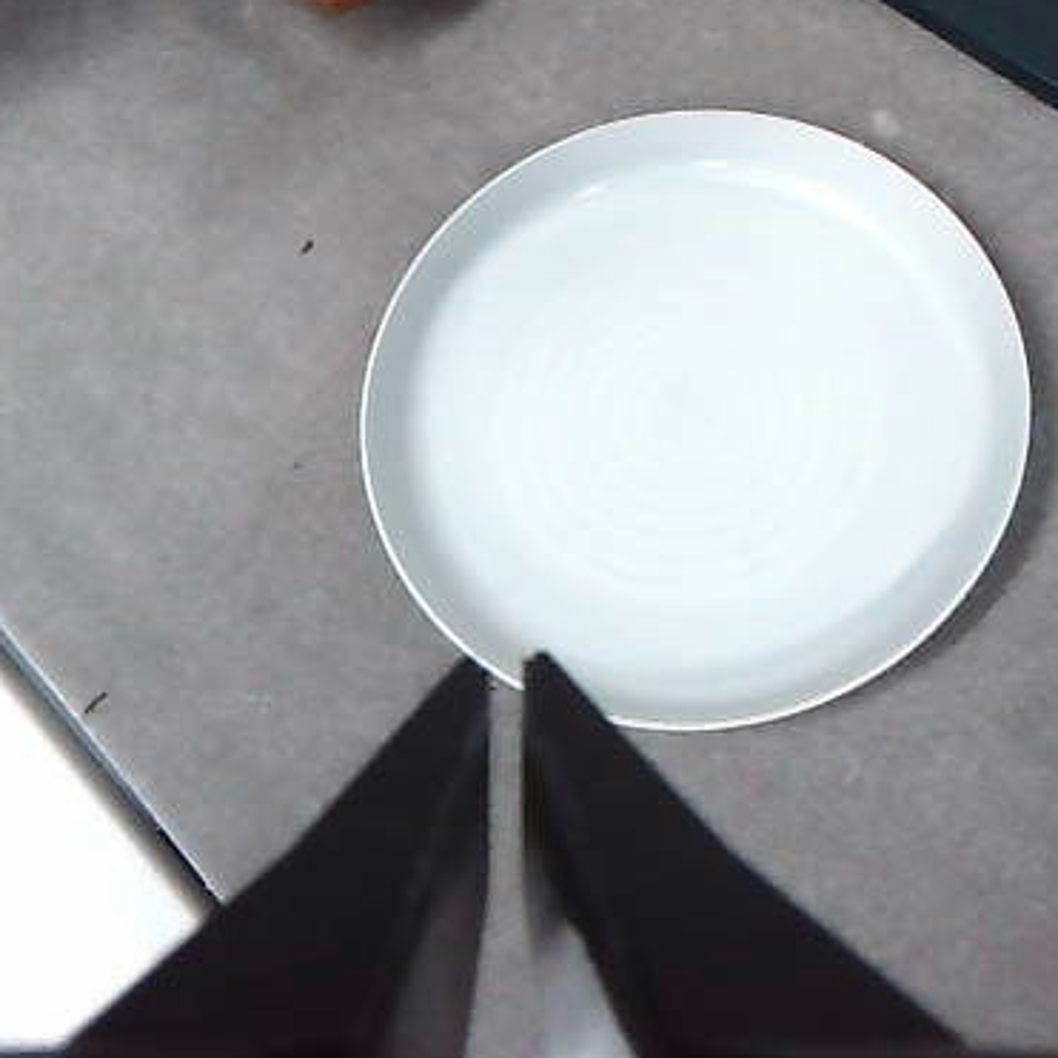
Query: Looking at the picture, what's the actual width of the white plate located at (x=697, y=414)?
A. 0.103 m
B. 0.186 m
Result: B
